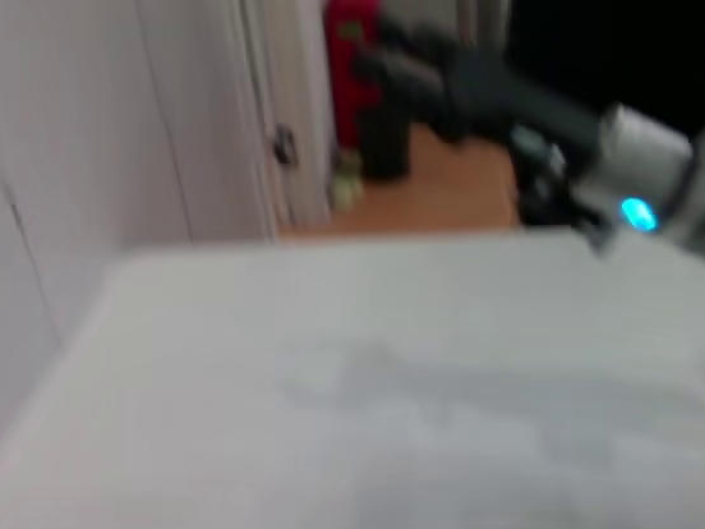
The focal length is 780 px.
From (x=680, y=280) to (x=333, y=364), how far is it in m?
0.30

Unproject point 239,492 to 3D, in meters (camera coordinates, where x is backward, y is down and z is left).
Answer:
(-0.496, 0.146, 0.072)

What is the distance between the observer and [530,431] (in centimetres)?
52.6

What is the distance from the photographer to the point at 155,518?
48.2 centimetres

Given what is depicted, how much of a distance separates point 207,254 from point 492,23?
1350 millimetres

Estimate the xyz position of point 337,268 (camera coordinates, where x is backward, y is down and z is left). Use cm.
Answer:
(-72.1, 0.4, 1.4)

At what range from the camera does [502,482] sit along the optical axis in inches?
19.26

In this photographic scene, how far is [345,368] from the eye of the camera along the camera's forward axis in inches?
23.48

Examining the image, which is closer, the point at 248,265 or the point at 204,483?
the point at 204,483

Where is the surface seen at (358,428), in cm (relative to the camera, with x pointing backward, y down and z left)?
(-53.8, 11.4, -0.4)

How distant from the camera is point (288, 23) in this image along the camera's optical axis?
46.79 inches

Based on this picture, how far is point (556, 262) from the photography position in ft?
2.30

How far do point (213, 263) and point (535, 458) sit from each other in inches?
14.56

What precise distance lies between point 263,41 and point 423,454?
0.85 m

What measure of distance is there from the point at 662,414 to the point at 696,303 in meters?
0.14

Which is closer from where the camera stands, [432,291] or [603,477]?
[603,477]

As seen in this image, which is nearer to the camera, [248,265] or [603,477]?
[603,477]

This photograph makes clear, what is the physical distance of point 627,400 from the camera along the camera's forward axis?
54.6 centimetres

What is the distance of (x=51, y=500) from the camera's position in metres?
0.50

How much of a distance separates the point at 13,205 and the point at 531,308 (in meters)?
0.41

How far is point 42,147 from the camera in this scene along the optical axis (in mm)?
622
